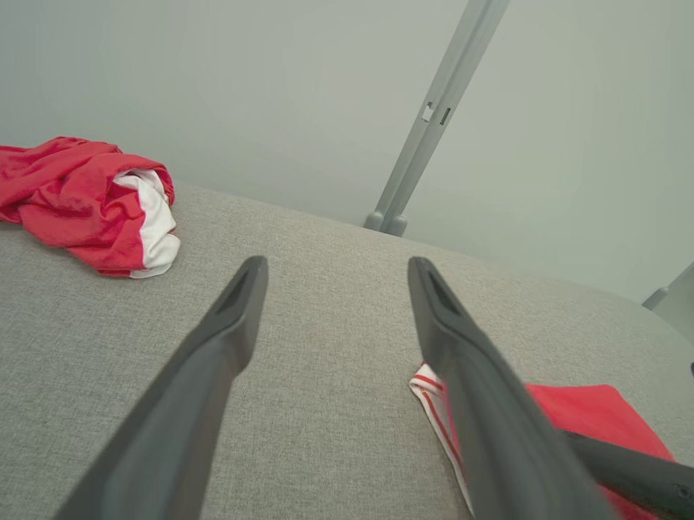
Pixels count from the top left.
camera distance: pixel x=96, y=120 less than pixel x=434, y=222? yep
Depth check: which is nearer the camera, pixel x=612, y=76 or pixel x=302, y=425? pixel x=302, y=425
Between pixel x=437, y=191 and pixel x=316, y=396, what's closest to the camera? pixel x=316, y=396
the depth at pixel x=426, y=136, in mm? ~693 millimeters
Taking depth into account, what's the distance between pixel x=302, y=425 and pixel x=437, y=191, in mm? ~652 millimeters
